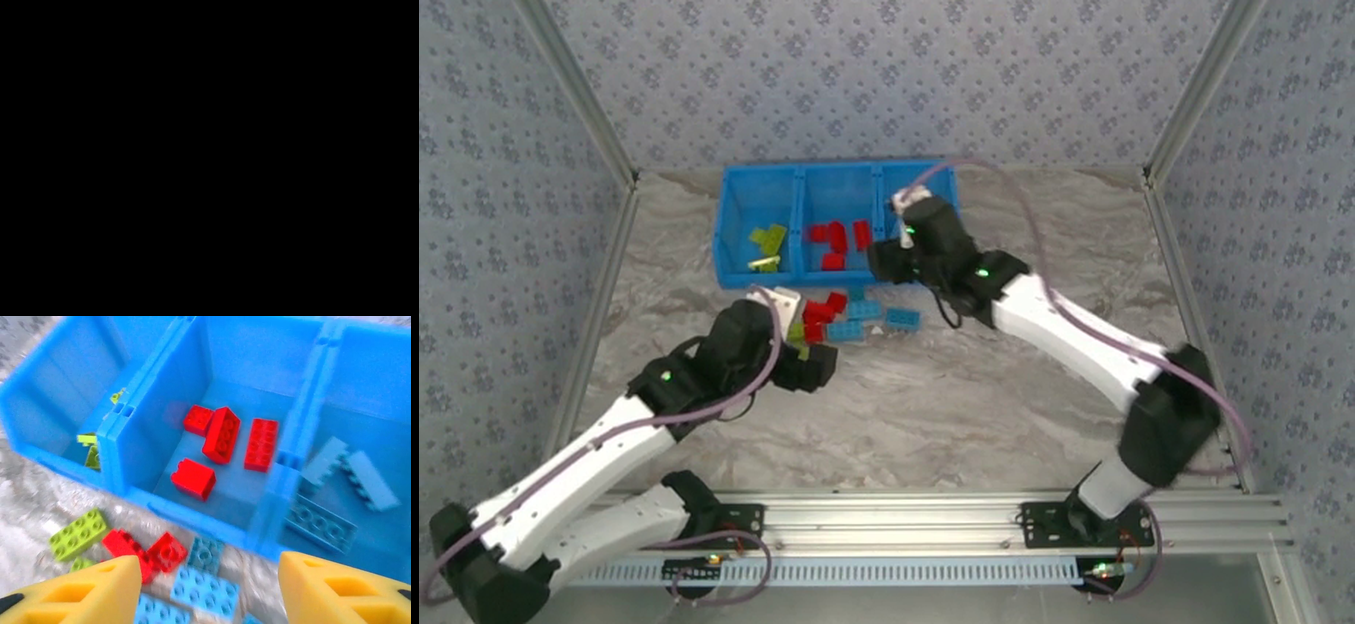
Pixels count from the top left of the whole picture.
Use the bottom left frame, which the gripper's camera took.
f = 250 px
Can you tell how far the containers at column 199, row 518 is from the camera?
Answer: 9.4 inches.
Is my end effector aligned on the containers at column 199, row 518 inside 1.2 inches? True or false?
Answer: False.
